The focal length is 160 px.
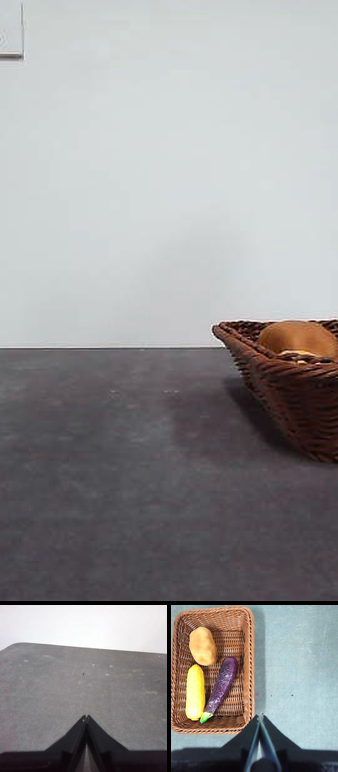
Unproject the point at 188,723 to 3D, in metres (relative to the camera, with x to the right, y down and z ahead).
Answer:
(-0.153, 0.081, 0.374)

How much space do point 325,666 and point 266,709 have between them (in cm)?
18.6

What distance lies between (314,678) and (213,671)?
25.8 centimetres

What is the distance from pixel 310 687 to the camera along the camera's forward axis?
38.9 cm

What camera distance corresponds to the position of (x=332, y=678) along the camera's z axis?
385 mm

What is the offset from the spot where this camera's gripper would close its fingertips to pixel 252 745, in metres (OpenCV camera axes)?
(-0.007, 0.006, -0.047)

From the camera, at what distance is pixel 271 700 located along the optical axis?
15.67 inches

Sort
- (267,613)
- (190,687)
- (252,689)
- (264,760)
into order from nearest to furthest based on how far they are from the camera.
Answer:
(264,760)
(252,689)
(190,687)
(267,613)

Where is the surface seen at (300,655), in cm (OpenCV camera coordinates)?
(11.9, -8.4, 40.2)

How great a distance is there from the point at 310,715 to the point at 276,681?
0.120 metres

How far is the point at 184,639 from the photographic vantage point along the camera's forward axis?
0.397 metres

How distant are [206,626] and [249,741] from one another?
39.4 cm

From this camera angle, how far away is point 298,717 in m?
0.384

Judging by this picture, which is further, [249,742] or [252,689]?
[252,689]

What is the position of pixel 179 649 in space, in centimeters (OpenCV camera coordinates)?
(-17.7, -9.2, 38.3)

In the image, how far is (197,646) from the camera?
0.360 meters

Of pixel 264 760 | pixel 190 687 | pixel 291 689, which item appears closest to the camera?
pixel 264 760

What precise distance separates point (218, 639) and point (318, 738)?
0.356 m

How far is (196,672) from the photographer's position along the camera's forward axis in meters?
0.376

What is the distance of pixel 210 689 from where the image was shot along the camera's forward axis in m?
0.406

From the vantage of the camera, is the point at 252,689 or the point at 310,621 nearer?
the point at 252,689

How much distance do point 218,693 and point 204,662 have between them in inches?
3.21

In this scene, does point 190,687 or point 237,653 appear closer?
point 190,687

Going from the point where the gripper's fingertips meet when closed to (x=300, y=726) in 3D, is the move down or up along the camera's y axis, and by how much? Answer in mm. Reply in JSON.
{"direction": "down", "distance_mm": 69}

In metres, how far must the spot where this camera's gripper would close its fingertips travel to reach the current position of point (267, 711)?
0.265

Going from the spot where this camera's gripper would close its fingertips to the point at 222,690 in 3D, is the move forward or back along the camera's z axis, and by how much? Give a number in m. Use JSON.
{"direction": "forward", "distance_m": 0.232}

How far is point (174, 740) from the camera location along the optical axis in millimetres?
418
